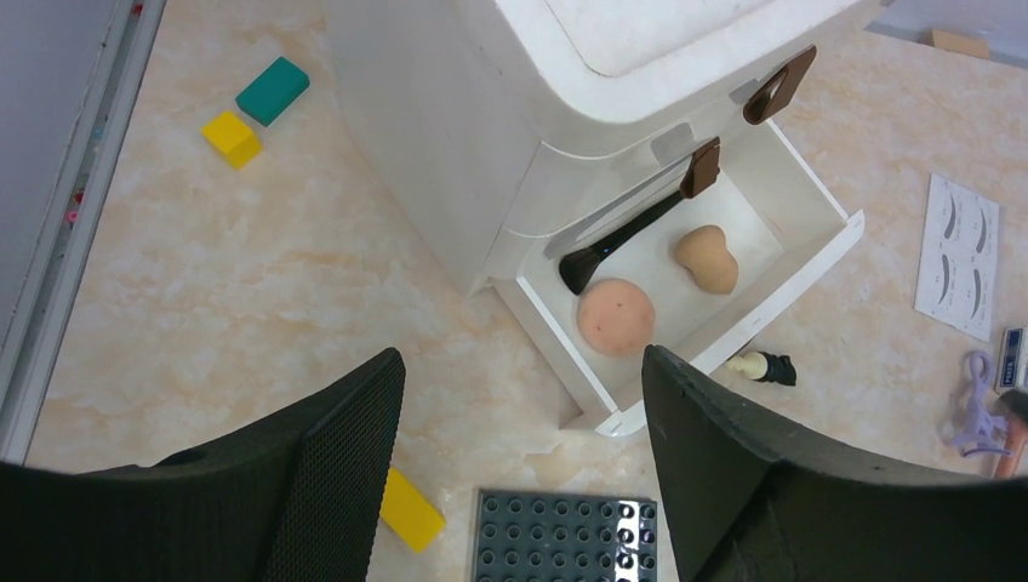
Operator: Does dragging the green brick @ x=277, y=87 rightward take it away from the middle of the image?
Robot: No.
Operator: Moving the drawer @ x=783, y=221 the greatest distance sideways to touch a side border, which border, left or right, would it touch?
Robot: Left.
